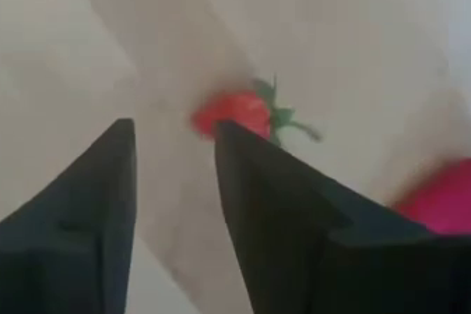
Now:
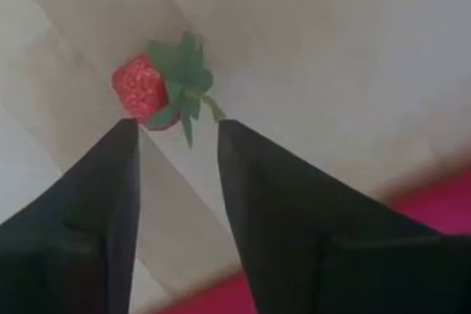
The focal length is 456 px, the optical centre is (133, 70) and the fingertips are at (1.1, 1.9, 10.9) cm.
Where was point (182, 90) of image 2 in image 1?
[275, 121]
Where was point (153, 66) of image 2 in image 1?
[258, 99]
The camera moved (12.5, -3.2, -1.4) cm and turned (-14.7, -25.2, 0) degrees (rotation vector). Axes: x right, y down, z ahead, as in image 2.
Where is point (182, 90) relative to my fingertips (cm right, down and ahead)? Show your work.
Match in image 1: (275, 121)
Lens distortion: small
With the camera's turn undone = (275, 121) rotated by (14.7, 25.2, 0) degrees = (553, -1)
Parallax in x = 553 - 182 = 371 px
Pixels from centre = 553 - 133 = 420 px
Depth = (focal length * move right - pixels from centre * move ahead) / parallax = (456 * 12.5 - 420 * (-1.4)) / 371 = (5700 - (-588)) / 371 = 6288 / 371 = 16.9 cm
Right of the camera = (x - centre x) * depth / focal length = (182 - 133) * 16.9 / 456 = 1.8 cm
Down from the camera = (y - centre y) * depth / focal length = (90 - 70) * 16.9 / 456 = 0.7 cm
Offset = (right, down, depth) - fingertips = (1.8, 0.7, 16.9) - (1.1, 1.9, 10.9) = (0.7, -1.2, 6.0) cm
Between the fingers? no
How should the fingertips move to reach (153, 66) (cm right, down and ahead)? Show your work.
Match in image 1: (258, 99)
Lens distortion: small
With the camera's turn undone = (258, 99) rotated by (14.7, 25.2, 0) degrees = (530, -30)
Parallax in x = 530 - 153 = 377 px
Pixels from centre = 530 - 133 = 397 px
Depth = (focal length * move right - pixels from centre * move ahead) / parallax = (456 * 12.5 - 397 * (-1.4)) / 377 = (5700 - (-555.8)) / 377 = 6255.8 / 377 = 16.6 cm
Right of the camera = (x - centre x) * depth / focal length = (153 - 133) * 16.6 / 456 = 0.7 cm
Down from the camera = (y - centre y) * depth / focal length = (66 - 70) * 16.6 / 456 = -0.1 cm
Offset = (right, down, depth) - fingertips = (0.7, -0.1, 16.6) - (1.1, 1.9, 10.9) = (-0.4, -2.0, 5.7) cm
Between the fingers? no
